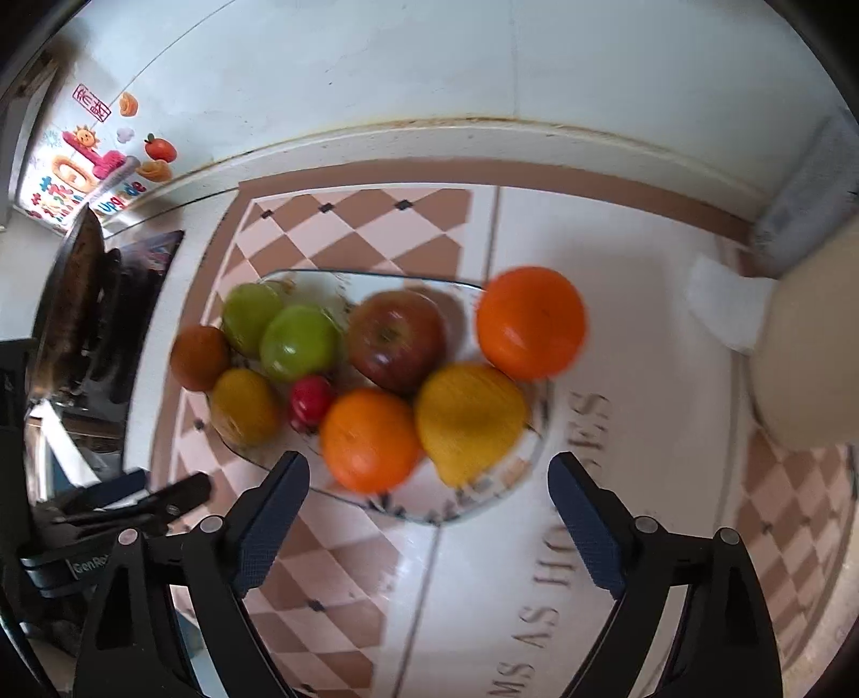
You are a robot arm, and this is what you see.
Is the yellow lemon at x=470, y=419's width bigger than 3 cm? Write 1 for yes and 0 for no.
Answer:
1
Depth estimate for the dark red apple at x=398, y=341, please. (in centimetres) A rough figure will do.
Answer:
18
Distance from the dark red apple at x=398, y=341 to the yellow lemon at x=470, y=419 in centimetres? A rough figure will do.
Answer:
6
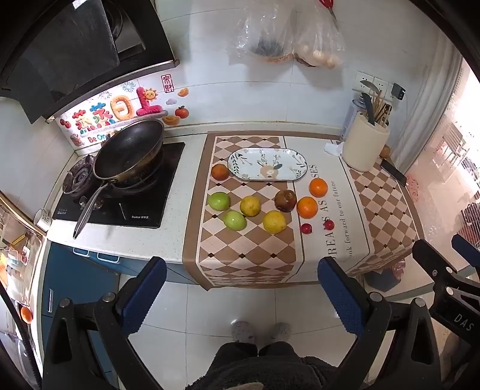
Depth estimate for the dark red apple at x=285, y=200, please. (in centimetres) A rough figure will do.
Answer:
51
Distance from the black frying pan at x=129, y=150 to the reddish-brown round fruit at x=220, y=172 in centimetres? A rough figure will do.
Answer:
41
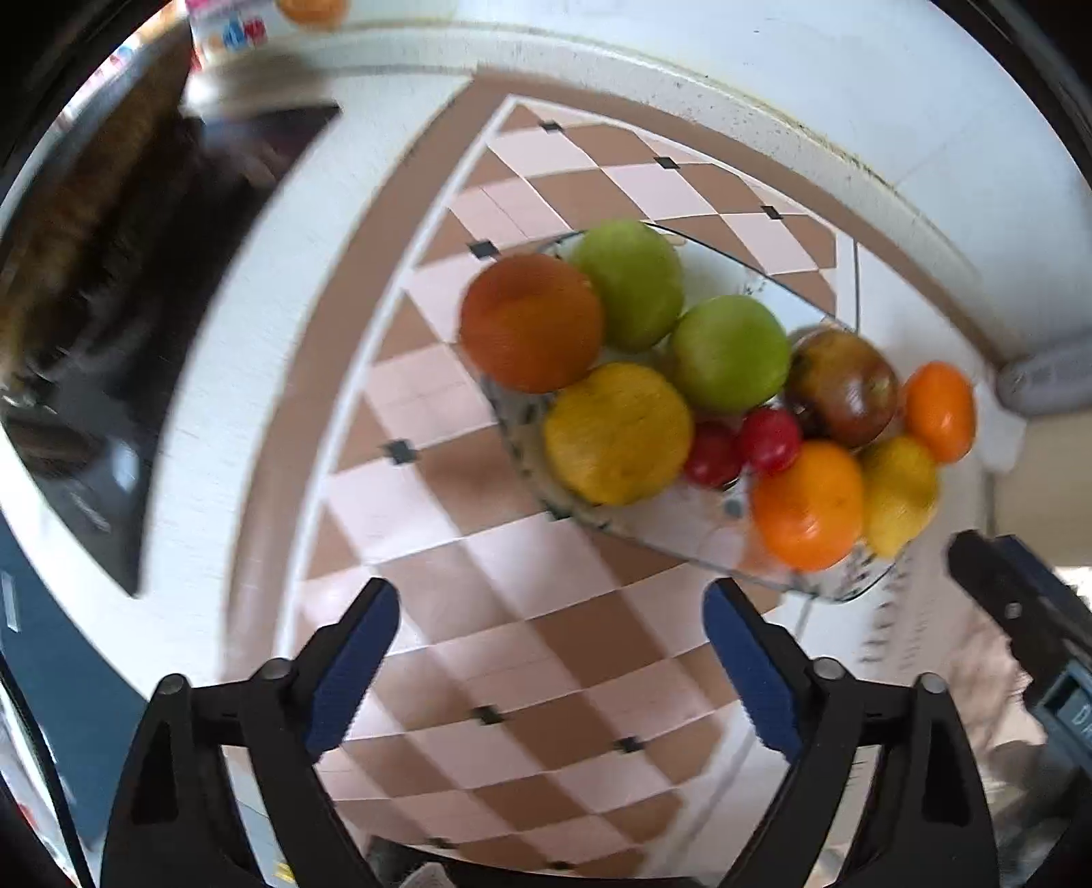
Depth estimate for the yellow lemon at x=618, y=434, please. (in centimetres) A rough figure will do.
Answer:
15
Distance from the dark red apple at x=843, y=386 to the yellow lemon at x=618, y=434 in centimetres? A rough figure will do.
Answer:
12
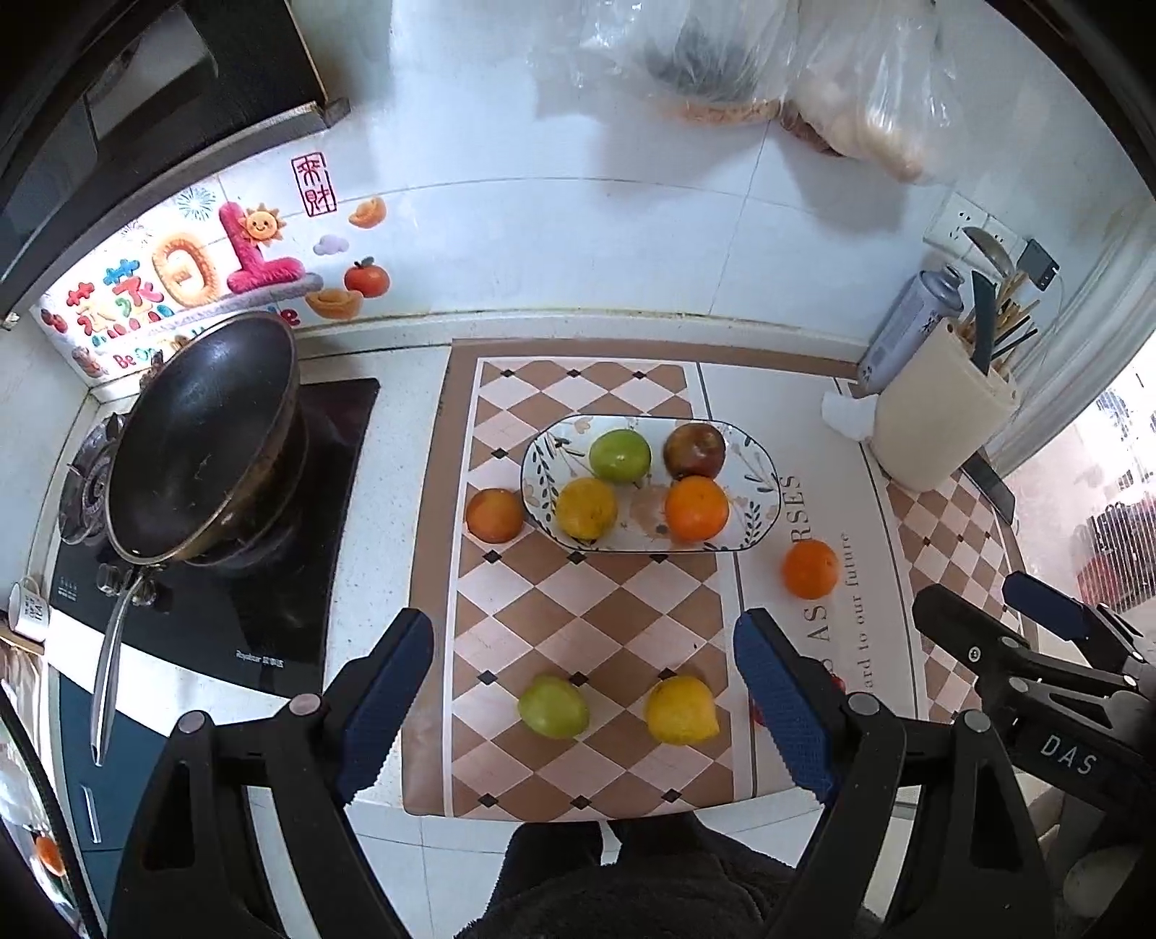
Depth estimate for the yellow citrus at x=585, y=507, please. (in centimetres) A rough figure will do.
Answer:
40
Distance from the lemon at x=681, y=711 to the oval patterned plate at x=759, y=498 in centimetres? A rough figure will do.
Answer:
25
